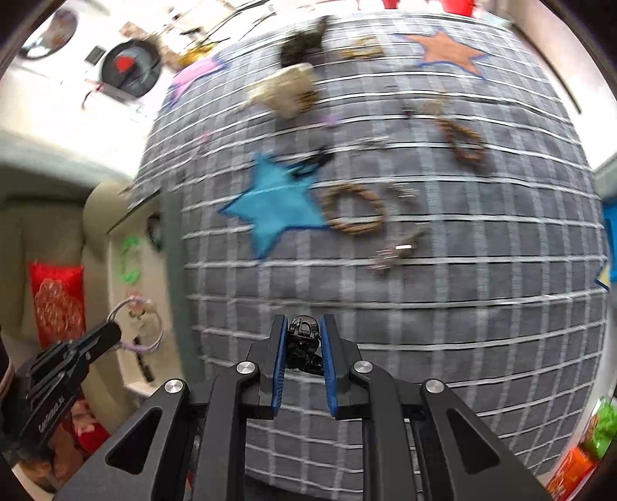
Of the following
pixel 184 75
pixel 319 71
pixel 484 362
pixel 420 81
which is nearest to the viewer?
pixel 484 362

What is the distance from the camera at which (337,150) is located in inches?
8.90

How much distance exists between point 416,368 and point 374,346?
0.046 metres

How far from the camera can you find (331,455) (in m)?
0.197

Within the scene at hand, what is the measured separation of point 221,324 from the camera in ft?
0.837

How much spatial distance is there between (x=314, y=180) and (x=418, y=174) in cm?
10.5

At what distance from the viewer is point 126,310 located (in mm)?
329

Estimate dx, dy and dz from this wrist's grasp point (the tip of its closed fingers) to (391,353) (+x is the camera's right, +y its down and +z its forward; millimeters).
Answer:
(79, 45, 62)

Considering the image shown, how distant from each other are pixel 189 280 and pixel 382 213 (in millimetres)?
238

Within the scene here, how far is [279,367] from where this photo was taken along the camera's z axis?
76mm

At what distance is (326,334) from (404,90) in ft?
0.906

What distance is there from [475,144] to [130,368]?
600 millimetres

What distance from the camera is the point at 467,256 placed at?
0.574ft

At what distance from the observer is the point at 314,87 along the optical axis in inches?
9.14

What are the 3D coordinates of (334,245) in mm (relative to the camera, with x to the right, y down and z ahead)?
(30, -16, 219)

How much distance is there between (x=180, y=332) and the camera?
248mm

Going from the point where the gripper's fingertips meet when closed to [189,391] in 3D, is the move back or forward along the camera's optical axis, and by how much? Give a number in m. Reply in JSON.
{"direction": "back", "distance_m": 0.066}

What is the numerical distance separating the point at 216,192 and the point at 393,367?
0.912 ft

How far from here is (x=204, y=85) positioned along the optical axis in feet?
1.075

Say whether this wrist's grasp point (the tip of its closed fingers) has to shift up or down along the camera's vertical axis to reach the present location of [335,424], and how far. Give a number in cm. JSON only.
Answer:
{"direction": "down", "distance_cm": 12.8}

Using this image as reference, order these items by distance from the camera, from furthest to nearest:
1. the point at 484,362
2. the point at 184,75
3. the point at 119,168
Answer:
the point at 119,168 → the point at 184,75 → the point at 484,362

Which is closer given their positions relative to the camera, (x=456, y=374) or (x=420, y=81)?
(x=456, y=374)

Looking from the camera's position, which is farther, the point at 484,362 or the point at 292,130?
the point at 292,130

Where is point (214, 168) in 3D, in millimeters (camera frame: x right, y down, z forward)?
(-115, -124, 281)

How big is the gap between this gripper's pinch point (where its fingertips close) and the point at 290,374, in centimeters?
12.2

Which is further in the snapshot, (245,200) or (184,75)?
(184,75)

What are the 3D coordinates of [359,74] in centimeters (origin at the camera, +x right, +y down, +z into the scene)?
(7.3, -24.0, 22.4)
